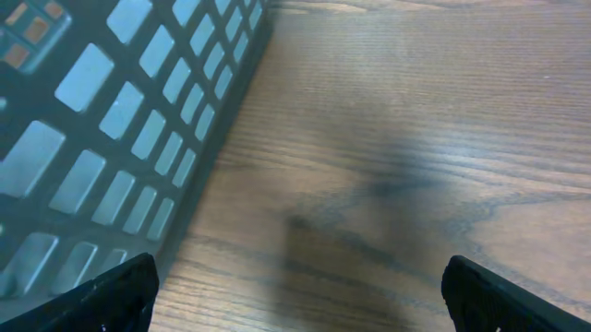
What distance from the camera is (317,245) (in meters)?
0.213

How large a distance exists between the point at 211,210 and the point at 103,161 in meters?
0.112

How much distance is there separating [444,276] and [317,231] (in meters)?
0.127

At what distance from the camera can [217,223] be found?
233 mm

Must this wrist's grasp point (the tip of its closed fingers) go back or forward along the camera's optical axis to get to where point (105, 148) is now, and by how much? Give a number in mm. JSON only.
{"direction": "forward", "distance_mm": 38}

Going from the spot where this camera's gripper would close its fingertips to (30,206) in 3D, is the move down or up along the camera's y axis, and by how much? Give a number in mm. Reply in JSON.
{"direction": "up", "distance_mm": 19}

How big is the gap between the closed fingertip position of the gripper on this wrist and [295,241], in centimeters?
12.4

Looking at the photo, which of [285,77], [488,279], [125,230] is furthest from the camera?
[285,77]

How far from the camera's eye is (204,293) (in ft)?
0.701

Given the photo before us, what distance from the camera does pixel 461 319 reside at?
3.37 inches

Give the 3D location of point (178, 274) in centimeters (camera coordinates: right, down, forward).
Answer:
(-8.9, 8.0, 22.2)

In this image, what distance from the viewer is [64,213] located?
121 millimetres

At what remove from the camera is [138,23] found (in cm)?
13.6

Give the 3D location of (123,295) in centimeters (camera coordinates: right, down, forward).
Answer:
(-4.6, 3.4, 7.8)

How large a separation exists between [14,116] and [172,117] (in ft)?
0.270

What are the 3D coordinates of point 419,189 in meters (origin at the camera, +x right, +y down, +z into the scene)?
(0.088, 0.016, 0.216)

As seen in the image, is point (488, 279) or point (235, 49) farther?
point (235, 49)

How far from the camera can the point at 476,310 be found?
7.9 cm

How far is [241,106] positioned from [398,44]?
0.506 ft

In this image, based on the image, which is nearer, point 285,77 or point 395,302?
point 395,302

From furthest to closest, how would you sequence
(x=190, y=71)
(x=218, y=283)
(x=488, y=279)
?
(x=218, y=283) → (x=190, y=71) → (x=488, y=279)

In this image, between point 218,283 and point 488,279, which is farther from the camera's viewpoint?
point 218,283

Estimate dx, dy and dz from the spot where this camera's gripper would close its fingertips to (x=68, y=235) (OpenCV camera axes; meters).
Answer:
(-0.096, -0.005, 0.030)

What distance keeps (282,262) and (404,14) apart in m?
0.254

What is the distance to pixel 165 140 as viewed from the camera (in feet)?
0.574

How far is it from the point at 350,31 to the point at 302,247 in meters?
0.208

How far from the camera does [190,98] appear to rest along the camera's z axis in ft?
0.621
